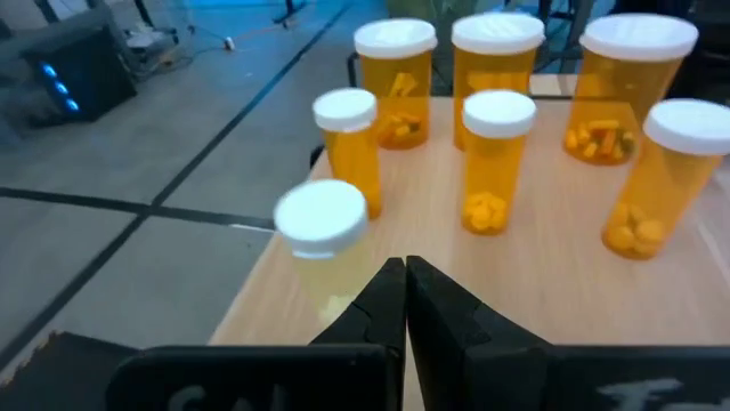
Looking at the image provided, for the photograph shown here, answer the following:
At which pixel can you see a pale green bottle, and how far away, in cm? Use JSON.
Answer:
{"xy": [325, 247], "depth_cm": 10.3}

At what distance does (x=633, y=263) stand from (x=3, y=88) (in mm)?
3611

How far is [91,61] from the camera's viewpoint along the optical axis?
255.2cm

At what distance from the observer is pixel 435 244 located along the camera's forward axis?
0.173 metres

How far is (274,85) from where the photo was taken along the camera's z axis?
277.3 centimetres

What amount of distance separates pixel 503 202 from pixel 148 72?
3.767 meters

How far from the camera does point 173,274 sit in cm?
148.2

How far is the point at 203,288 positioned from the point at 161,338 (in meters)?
0.222

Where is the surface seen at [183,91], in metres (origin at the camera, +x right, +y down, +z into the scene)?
(-1.454, -0.919, 2.872)

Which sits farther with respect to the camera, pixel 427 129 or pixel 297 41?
pixel 297 41

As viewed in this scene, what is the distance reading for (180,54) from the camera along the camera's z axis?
344.5 cm

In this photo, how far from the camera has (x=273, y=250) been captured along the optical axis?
0.590 ft

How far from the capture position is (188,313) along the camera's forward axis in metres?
1.336

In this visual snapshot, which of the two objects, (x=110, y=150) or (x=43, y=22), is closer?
(x=110, y=150)

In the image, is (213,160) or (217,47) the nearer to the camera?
(213,160)

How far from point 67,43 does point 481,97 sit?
3217 millimetres

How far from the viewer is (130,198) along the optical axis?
6.237 feet

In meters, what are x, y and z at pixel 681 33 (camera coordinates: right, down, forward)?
(0.142, -0.080, 0.166)
